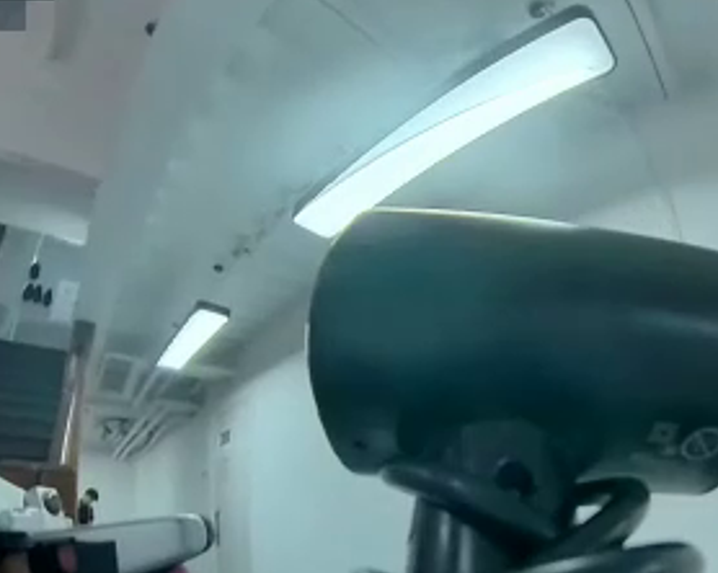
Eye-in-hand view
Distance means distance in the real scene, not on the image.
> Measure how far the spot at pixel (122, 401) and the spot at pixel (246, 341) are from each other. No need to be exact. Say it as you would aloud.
one hundred ninety centimetres
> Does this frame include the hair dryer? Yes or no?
yes
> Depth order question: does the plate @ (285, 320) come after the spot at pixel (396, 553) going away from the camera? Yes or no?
not in the image
